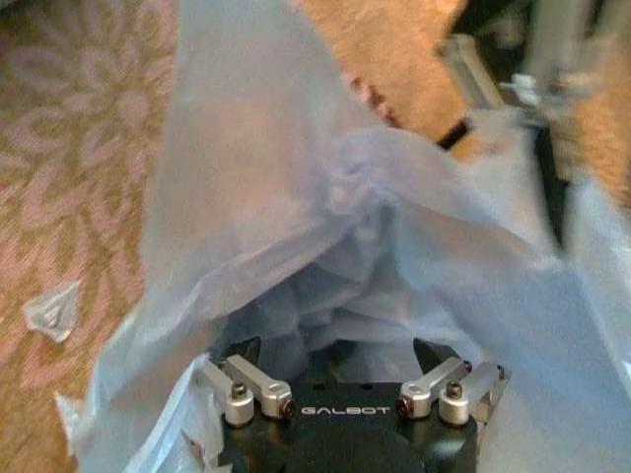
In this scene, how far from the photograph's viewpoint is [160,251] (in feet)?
1.35

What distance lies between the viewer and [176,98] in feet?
1.40

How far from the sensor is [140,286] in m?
0.41

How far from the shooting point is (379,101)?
535 millimetres

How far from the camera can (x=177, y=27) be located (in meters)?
0.43
